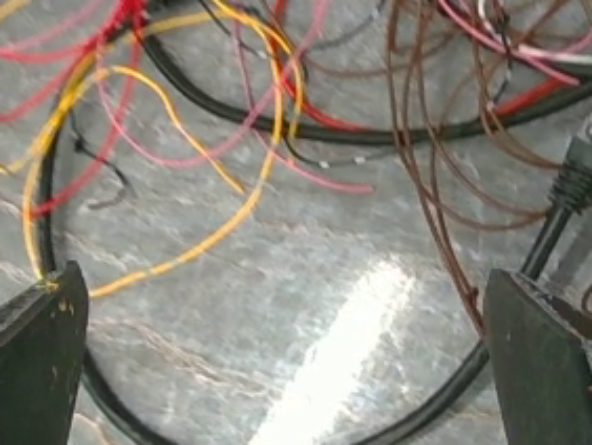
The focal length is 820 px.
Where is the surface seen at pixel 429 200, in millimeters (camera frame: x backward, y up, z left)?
(-300, 8, -49)

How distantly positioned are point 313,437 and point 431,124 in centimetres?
12.0

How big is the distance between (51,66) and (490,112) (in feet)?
0.683

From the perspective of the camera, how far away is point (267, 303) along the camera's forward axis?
0.310m

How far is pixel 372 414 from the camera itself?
0.287 m

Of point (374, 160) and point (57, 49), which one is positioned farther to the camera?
point (57, 49)

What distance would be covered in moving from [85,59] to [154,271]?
0.326ft

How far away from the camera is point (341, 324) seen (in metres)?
0.299

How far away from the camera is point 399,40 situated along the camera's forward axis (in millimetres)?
316

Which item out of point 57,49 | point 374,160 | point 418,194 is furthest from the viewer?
point 57,49

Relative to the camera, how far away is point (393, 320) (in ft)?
0.960

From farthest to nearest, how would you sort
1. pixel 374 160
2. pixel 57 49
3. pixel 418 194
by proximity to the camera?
pixel 57 49 > pixel 374 160 > pixel 418 194

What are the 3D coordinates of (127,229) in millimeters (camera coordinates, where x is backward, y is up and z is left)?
(-340, -3, 70)

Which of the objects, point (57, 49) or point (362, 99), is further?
point (57, 49)

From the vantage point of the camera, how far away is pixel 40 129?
369 mm

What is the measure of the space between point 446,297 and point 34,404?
7.51 inches

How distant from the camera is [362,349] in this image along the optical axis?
0.965 ft

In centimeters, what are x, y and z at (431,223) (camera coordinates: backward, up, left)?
(-27.5, 0.0, -4.5)

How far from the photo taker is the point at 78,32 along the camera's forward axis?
375 millimetres

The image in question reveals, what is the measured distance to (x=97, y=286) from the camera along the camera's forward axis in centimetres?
33.8

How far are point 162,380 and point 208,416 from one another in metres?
0.024

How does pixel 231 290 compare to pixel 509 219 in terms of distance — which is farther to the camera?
pixel 231 290

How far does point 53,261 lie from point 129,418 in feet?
0.241
